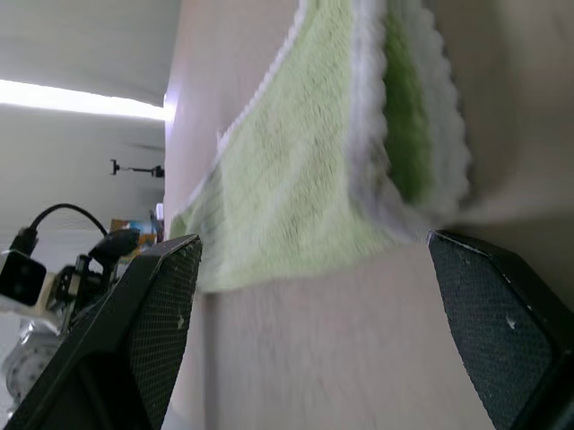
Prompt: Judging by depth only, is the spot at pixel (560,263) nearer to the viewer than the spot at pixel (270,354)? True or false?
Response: True

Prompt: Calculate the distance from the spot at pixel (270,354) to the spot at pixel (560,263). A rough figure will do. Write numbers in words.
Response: Fifteen centimetres

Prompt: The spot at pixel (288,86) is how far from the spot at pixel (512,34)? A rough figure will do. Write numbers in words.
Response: Nine centimetres

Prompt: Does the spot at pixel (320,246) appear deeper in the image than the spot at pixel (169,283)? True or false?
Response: True

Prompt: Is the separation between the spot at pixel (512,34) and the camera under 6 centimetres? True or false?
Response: False

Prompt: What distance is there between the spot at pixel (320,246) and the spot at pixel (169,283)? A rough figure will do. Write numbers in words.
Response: Seven centimetres

